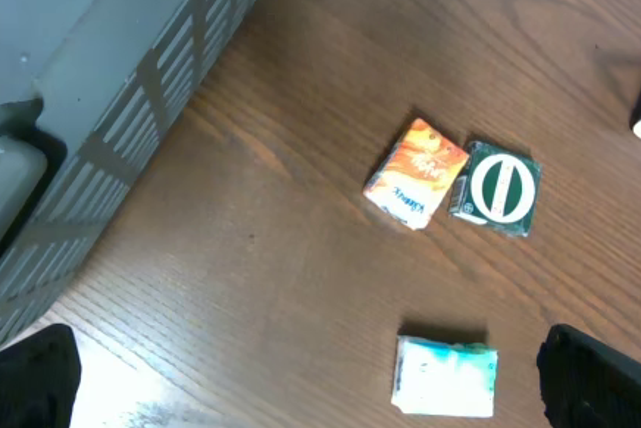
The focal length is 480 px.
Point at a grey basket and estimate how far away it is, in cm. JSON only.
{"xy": [130, 59], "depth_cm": 17.7}
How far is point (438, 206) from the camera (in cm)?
40.2
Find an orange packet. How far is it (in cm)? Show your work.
Pixel: (410, 183)
Opposite edges: (390, 213), (444, 138)
Span in pixels = √((444 − 390)² + (213 − 138)²) = 92 px
Actual span ≈ 7.4 cm
Depth = focal length × actual span / span in pixels = 480 × 7.4 / 92 = 38.6 cm
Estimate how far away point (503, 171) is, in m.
0.390
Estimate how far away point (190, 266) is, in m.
0.364
